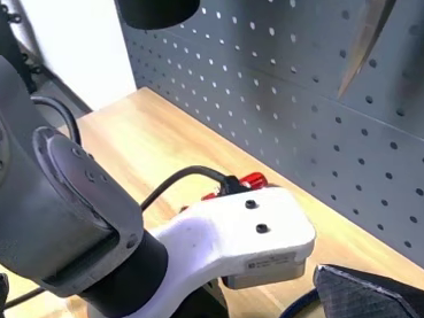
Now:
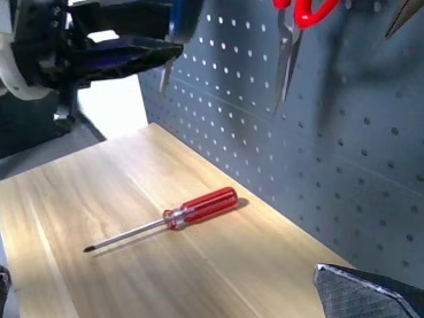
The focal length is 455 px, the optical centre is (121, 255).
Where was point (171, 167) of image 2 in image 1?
[178, 145]
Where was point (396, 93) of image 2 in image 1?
out of view
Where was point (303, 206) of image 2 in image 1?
[359, 197]
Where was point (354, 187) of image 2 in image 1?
out of view
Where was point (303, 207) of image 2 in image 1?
[359, 198]
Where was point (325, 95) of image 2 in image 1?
[419, 62]
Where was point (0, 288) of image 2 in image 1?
on the gripper
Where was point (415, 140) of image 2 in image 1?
out of view
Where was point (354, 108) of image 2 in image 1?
out of view
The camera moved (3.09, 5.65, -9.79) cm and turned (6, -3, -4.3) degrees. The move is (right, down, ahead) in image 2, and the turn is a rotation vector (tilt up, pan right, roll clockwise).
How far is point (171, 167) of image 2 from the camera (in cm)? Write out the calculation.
Same point in image 1: (178, 145)
Lens distortion: small
Corrected for the turn = (178, 145) rotated by (-6, 3, 4.3) degrees = (207, 199)
Shift in x = 207 - 171 = 36 px
Pixels from centre = 207 - 121 = 86 px
Depth = (focal length · move right - pixels from centre · move ahead) / shift = (455 · 3.09 - 86 · (-9.79)) / 36 = (1405.95 - (-841.94)) / 36 = 2247.89 / 36 = 62.4 cm
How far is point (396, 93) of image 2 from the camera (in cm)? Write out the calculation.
Same point in image 1: out of view, so can't triangulate
Estimated depth ≈ 29.4 cm
